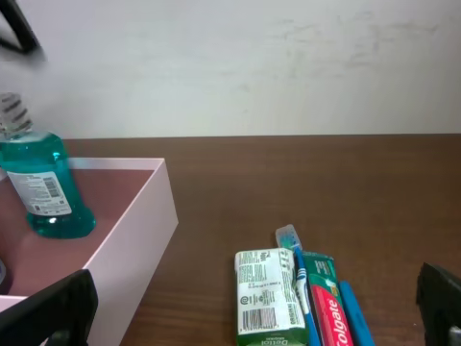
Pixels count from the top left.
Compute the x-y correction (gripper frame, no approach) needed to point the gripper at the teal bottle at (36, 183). 225 millimeters left, 77 millimeters down.
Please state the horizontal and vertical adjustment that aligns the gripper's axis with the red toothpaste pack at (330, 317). 69 millimeters right, 140 millimeters down.
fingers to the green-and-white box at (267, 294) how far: Approximately 177 millimeters.
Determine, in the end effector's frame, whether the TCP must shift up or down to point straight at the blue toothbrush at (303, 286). Down.
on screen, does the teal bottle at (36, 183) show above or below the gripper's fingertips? Above.
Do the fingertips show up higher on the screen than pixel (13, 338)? Yes.
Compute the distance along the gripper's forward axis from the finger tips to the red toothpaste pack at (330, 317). Approximately 108 millimeters.
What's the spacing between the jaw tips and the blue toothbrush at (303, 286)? Approximately 206 millimeters.
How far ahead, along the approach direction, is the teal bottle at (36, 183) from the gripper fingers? Approximately 223 millimeters.
